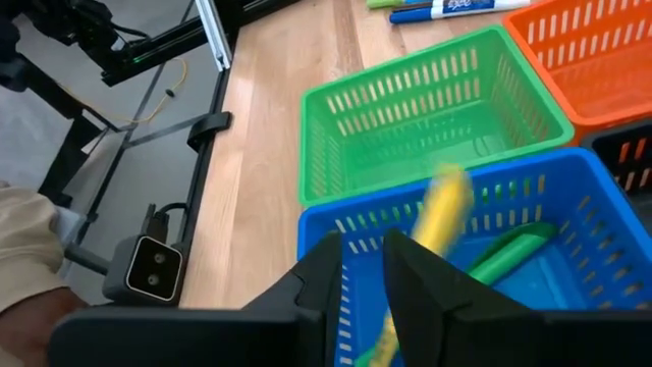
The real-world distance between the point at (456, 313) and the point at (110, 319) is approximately 51 millimeters.
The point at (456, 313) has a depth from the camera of 57 millimeters.
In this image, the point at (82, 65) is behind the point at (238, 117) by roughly 2194 millimeters.
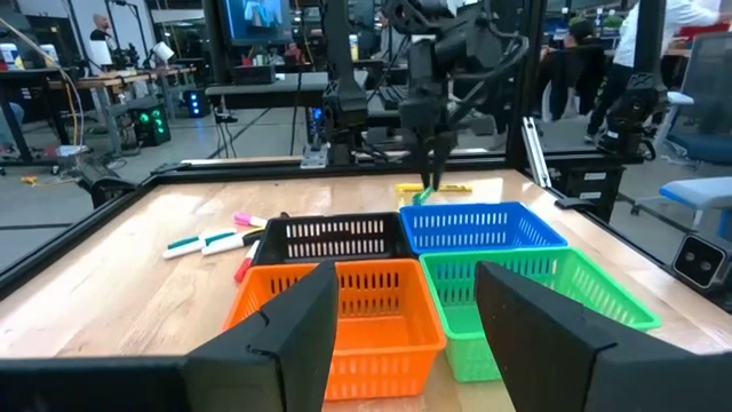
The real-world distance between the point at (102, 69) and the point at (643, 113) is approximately 4081 millimeters.
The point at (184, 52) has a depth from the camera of 3954 millimeters.
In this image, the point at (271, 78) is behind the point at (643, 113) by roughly 364 millimeters.
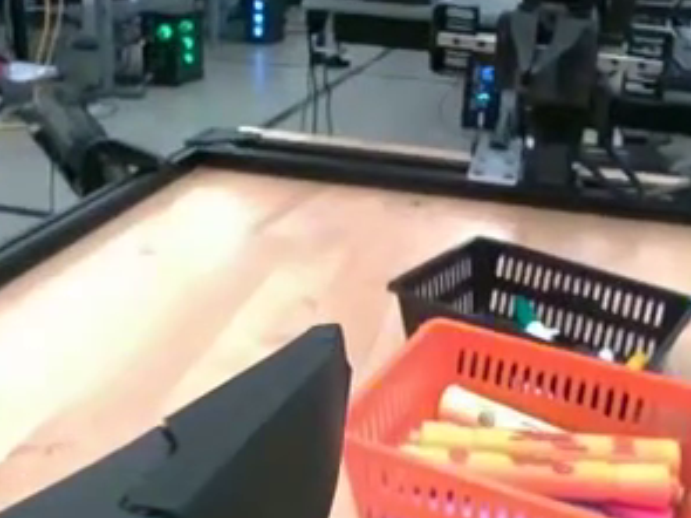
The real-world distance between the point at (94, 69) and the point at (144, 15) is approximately 378 millimeters.
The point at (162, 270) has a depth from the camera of 580 millimeters.
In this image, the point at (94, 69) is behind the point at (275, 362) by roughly 3967 millimeters.
